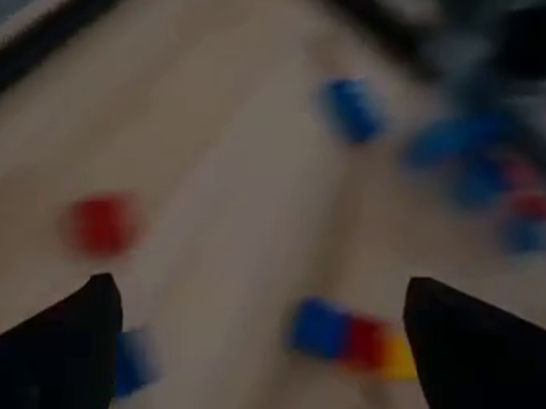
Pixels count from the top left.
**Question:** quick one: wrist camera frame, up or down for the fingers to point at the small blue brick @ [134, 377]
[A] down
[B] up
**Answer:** [A] down

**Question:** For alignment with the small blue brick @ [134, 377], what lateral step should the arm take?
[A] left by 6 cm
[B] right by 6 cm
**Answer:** [A] left by 6 cm

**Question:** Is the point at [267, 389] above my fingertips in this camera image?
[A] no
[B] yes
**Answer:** [A] no

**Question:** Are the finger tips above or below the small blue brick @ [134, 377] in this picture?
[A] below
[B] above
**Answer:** [B] above

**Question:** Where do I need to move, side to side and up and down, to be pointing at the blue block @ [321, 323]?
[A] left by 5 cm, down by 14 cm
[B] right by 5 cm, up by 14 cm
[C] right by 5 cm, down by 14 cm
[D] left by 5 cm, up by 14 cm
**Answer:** [C] right by 5 cm, down by 14 cm

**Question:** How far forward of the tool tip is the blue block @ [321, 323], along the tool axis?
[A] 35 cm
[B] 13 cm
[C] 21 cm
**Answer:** [C] 21 cm

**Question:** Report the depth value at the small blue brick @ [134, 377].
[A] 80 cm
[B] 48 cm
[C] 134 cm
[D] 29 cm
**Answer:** [D] 29 cm

